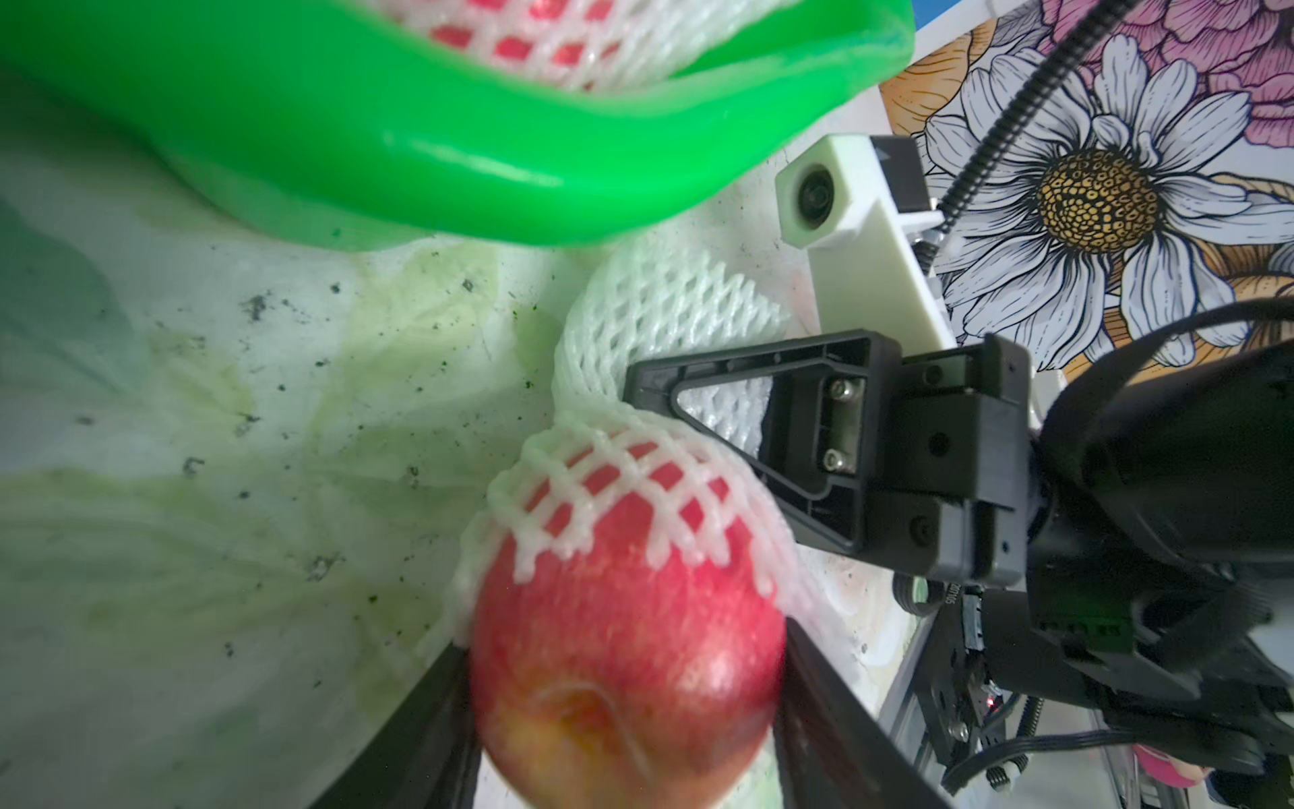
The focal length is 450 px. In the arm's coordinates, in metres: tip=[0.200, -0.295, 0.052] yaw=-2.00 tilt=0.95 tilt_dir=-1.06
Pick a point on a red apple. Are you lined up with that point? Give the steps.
Red apple: at (627, 661)
Spot straight below the gripper: (633, 647)
Gap right in the picture ~ -0.020 m
Gap up in the picture ~ 0.005 m (measured in the arm's xy plane; from this camera angle, the point appears below the landing spot)
Picture right, in the arm's axes = (cos(yaw), sin(yaw)) = (cos(-2.00), sin(-2.00)) = (-0.416, -0.909)
Picture up, in the arm's axes = (-sin(yaw), cos(yaw)) = (0.909, -0.416)
Move = gap right * picture right + gap up * picture up = -0.020 * (-0.416, -0.909) + 0.005 * (0.909, -0.416) = (0.013, 0.016) m
New position = tip + move = (0.200, -0.295) + (0.013, 0.016) = (0.213, -0.279) m
Distance to move = sqrt(0.013**2 + 0.016**2) = 0.021 m
Lined up (within 0.02 m)? 0.021 >= 0.02, so no
